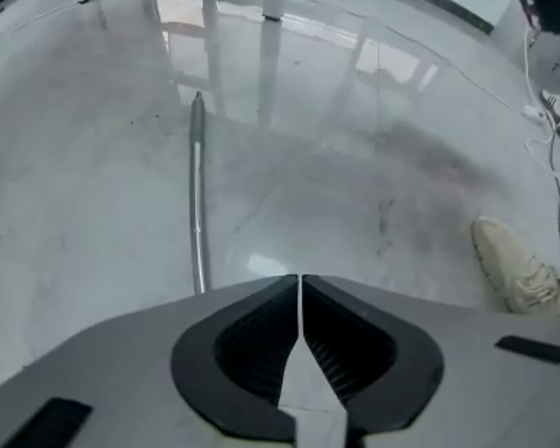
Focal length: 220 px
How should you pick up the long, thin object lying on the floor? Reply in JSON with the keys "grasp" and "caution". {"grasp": "close the jaws across its narrow width, near the middle of its length", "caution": "it looks smooth and may roll or slip, so grip firmly and lift slowly"}
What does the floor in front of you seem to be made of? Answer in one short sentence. It looks like smooth, polished concrete or a glossy coated surface.
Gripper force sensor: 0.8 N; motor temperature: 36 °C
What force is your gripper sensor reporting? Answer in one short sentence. My gripper force sensor reads 0.8 N.
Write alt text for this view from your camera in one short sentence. A gripper's closed jaws above a shiny grey floor with a slim metallic rod on the left and a pale shoe on the right.
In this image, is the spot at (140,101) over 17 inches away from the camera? nope
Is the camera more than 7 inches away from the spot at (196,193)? yep
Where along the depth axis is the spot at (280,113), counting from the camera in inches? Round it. about 13 inches
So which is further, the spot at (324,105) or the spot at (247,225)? the spot at (324,105)
